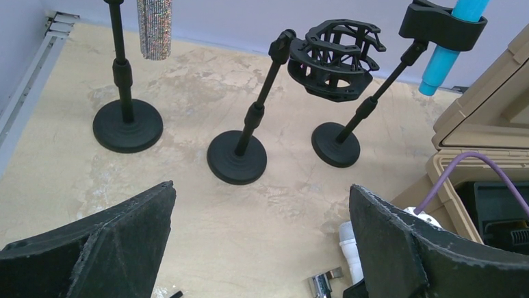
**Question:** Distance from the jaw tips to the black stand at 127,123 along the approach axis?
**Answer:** Roughly 27.3 centimetres ahead of the tips.

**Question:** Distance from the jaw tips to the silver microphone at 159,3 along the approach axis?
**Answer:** Roughly 25.7 centimetres ahead of the tips.

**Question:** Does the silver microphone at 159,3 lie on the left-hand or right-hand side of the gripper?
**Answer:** Left, I think.

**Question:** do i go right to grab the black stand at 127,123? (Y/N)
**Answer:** N

